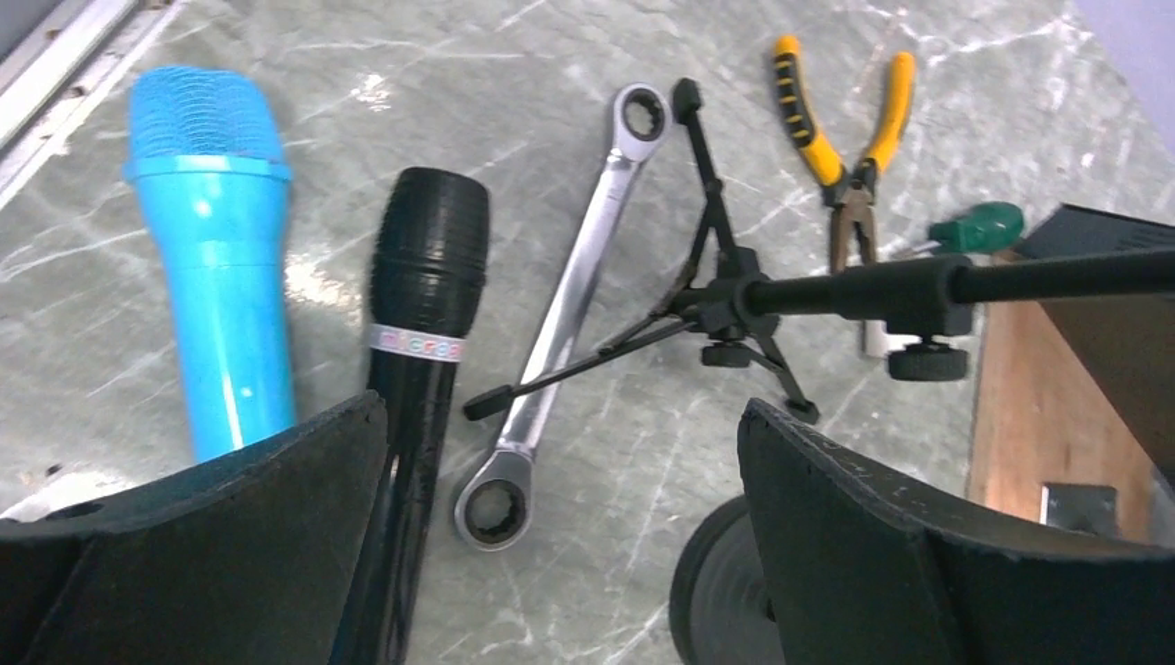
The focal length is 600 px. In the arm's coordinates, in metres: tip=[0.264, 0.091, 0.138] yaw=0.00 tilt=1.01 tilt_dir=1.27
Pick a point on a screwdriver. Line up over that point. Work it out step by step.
Screwdriver: at (985, 229)
Spot straight below the gripper: (447, 388)
Offset right in the image ≈ 0.333 m
Offset up in the image ≈ 0.102 m
Image right, in the arm's axes = (cos(yaw), sin(yaw)) = (cos(0.00), sin(0.00)) = (1.000, 0.000)
Image up, in the arm's axes = (-sin(yaw), cos(yaw)) = (0.000, 1.000)
Move = offset right · image right + offset up · image up = 0.333 · (1.000, 0.000) + 0.102 · (0.000, 1.000) = (0.333, 0.102) m
New position = tip + move = (0.264, 0.091) + (0.333, 0.102) = (0.597, 0.193) m
Length of the move = √(0.333² + 0.102²) = 0.348 m
Already lined up (within 0.02 m)? 0.348 ≥ 0.02, so no
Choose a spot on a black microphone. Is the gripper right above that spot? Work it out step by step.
Black microphone: at (434, 232)
Spot straight below the gripper: (447, 388)
Offset right in the image ≈ -0.017 m
Offset up in the image ≈ 0.059 m
Image right, in the arm's axes = (cos(yaw), sin(yaw)) = (cos(0.00), sin(0.00)) = (1.000, 0.000)
Image up, in the arm's axes = (-sin(yaw), cos(yaw)) = (0.000, 1.000)
Move = offset right · image right + offset up · image up = -0.017 · (1.000, 0.000) + 0.059 · (0.000, 1.000) = (-0.017, 0.059) m
New position = tip + move = (0.264, 0.091) + (-0.017, 0.059) = (0.247, 0.150) m
Length of the move = √((-0.017)² + 0.059²) = 0.061 m
Lined up (within 0.02 m)? 0.061 ≥ 0.02, so no
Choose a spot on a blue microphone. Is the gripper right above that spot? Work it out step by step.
Blue microphone: at (205, 172)
Spot straight below the gripper: (447, 388)
Offset right in the image ≈ -0.089 m
Offset up in the image ≈ 0.069 m
Image right, in the arm's axes = (cos(yaw), sin(yaw)) = (cos(0.00), sin(0.00)) = (1.000, 0.000)
Image up, in the arm's axes = (-sin(yaw), cos(yaw)) = (0.000, 1.000)
Move = offset right · image right + offset up · image up = -0.089 · (1.000, 0.000) + 0.069 · (0.000, 1.000) = (-0.089, 0.069) m
New position = tip + move = (0.264, 0.091) + (-0.089, 0.069) = (0.175, 0.160) m
Length of the move = √((-0.089)² + 0.069²) = 0.113 m
Lined up (within 0.02 m)? 0.113 ≥ 0.02, so no
